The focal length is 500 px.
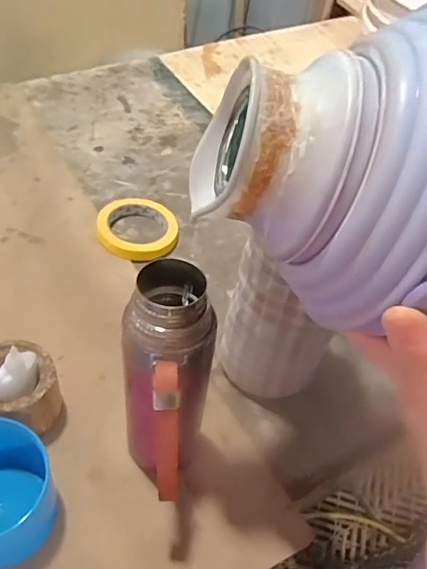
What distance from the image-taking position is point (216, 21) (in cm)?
214.5

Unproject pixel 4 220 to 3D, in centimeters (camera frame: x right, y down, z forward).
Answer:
(-27.4, -7.9, 66.0)

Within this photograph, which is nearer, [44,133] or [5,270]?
[5,270]

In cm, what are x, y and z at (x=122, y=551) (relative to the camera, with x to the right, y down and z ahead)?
(-7.9, 23.1, 39.3)

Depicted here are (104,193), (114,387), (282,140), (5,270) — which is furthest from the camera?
(104,193)

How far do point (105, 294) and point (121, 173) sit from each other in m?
0.243

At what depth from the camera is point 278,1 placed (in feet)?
7.064

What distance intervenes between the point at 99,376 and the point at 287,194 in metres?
0.340

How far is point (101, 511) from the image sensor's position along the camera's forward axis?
0.412m

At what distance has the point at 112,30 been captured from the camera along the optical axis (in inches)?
77.60

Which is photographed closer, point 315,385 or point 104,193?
point 315,385

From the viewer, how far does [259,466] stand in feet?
1.528

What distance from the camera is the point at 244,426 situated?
19.59 inches

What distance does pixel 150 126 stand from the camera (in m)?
0.849

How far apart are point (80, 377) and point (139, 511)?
0.161 metres

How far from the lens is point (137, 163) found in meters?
0.785

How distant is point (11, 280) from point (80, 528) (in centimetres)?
31.4

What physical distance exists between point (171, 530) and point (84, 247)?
0.372 metres

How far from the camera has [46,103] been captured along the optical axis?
0.844 metres

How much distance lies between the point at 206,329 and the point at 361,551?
41.25 inches

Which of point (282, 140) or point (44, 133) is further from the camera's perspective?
point (44, 133)

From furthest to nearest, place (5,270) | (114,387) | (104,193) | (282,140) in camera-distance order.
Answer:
(104,193)
(5,270)
(114,387)
(282,140)

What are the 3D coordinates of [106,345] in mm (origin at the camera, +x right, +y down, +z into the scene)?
(-118, 69, 535)
